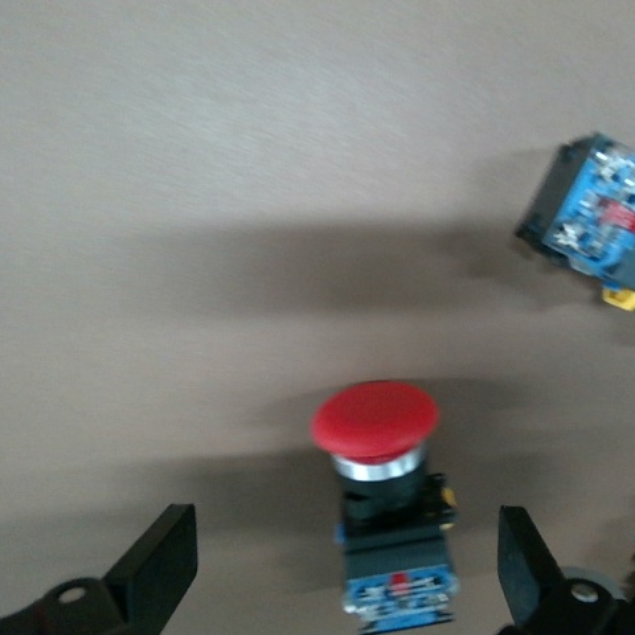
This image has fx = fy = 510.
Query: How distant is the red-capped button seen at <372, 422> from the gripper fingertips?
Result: 36 millimeters.
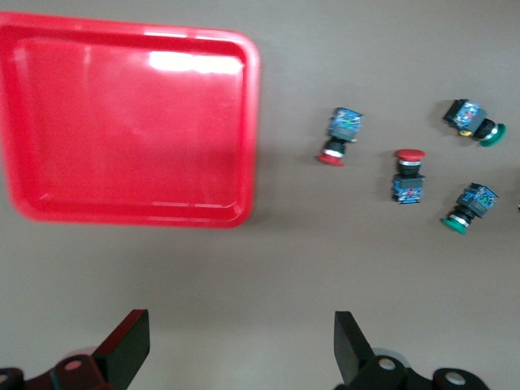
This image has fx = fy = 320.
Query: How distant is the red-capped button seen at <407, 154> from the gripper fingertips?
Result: 381 millimeters.
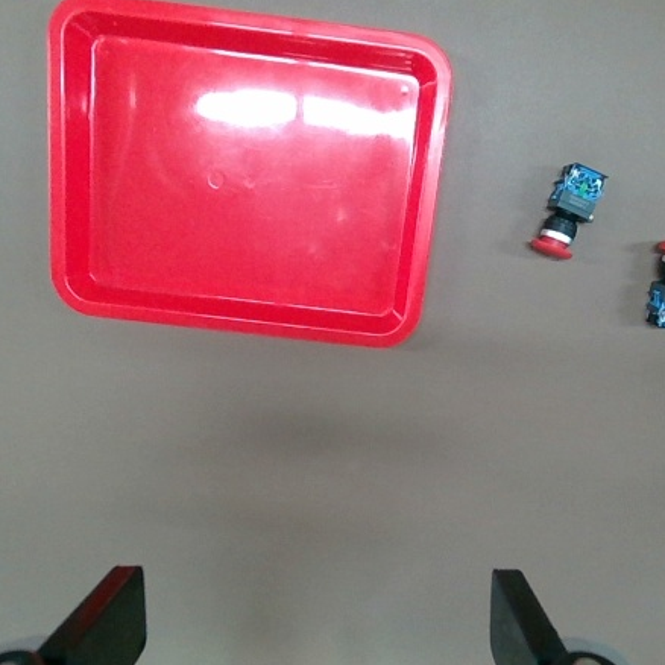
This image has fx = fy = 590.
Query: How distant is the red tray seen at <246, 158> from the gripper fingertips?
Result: 439 millimeters.
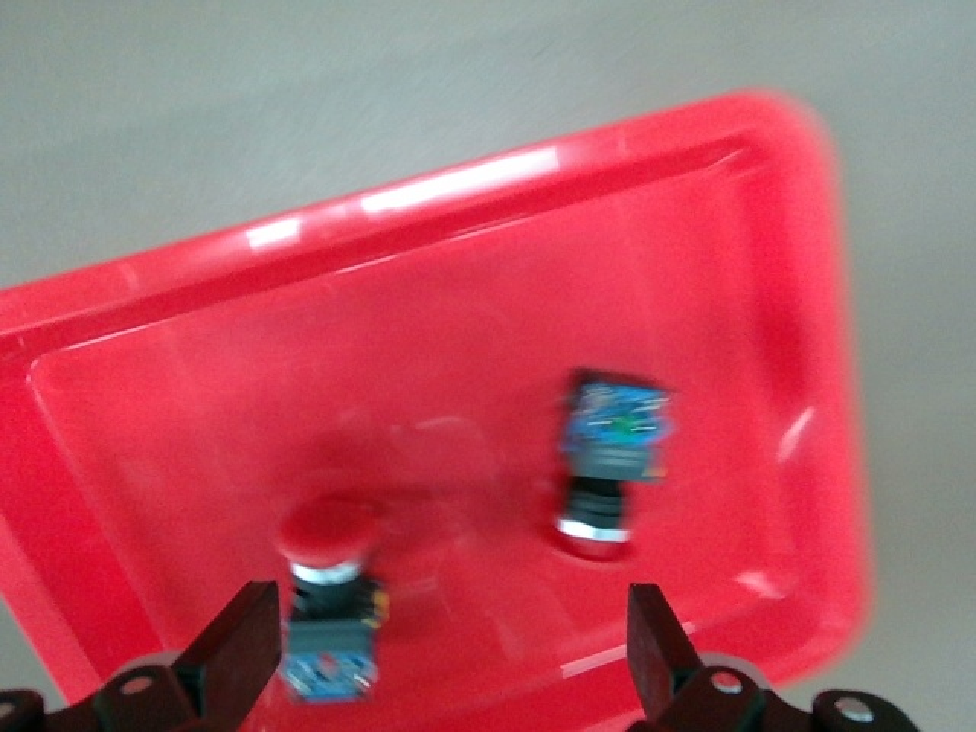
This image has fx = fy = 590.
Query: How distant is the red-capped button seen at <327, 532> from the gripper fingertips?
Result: 86 millimeters.
